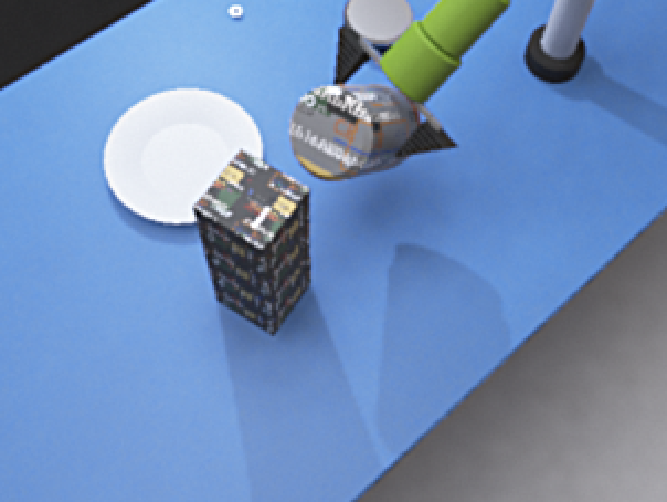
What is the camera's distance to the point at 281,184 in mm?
771

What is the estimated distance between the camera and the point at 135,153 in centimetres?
101.9

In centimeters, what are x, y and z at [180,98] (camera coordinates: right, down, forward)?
(-17.1, -17.2, 104.0)

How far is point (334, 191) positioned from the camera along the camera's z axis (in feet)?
3.33

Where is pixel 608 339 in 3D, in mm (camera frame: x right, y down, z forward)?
(518, 167, 1696)

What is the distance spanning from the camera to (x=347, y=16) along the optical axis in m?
1.07

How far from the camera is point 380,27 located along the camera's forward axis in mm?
1062

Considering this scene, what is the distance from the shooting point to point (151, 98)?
3.398 ft

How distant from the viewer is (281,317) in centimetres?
93.1

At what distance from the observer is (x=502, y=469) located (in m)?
1.60

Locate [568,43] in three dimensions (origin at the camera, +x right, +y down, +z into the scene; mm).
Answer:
(271, -240, 1022)

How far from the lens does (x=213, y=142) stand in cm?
103.0

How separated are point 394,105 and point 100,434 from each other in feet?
1.37
